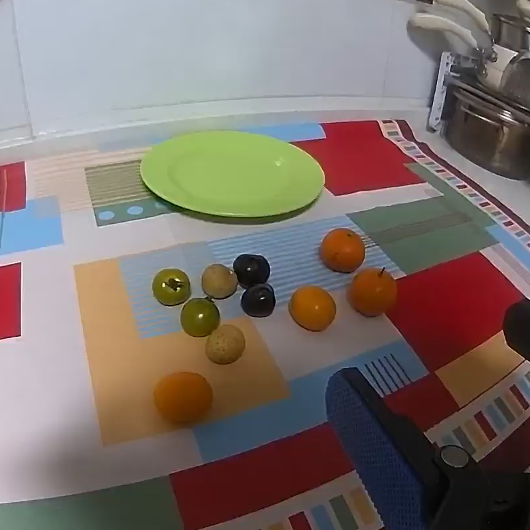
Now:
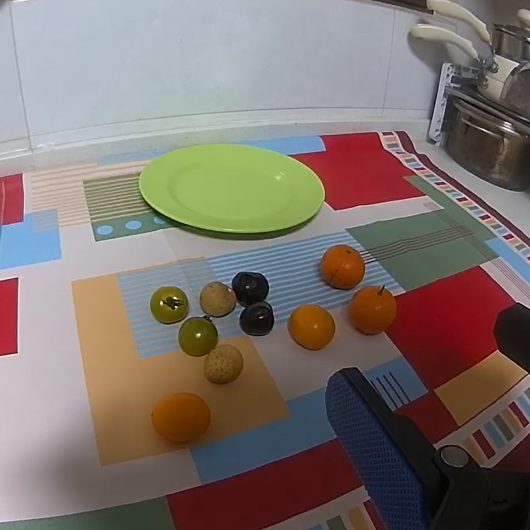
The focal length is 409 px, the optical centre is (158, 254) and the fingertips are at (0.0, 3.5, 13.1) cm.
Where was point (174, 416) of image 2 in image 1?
[176, 395]
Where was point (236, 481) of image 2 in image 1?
[238, 460]
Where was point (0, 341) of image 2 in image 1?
[4, 325]
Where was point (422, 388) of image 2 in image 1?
[423, 369]
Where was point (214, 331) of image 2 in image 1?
[215, 312]
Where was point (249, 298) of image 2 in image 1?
[250, 280]
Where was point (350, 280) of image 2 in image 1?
[350, 263]
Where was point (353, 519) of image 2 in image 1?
[355, 498]
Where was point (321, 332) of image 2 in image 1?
[322, 313]
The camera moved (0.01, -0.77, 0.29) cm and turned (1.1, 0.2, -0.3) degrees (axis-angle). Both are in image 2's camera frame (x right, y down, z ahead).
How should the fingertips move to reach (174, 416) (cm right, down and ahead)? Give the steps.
In image 1: (176, 395)
Lens distortion: too large to triangulate
Estimated depth ~ 22.6 cm
Right of the camera ~ 0.9 cm
Down from the camera ~ 9.5 cm
From the fingertips = (right, down, depth) - fingertips = (0.9, 9.5, 22.6) - (0.0, 3.5, 13.1) = (0.9, 6.0, 9.5) cm
Between the fingers? no
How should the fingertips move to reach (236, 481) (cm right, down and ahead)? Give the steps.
In image 1: (238, 460)
Lens distortion: too large to triangulate
Estimated depth ~ 21.2 cm
Right of the camera ~ 4.6 cm
Down from the camera ~ 13.4 cm
From the fingertips = (right, down, depth) - fingertips = (4.6, 13.4, 21.2) - (0.0, 3.5, 13.1) = (4.6, 9.9, 8.1) cm
Between the fingers? no
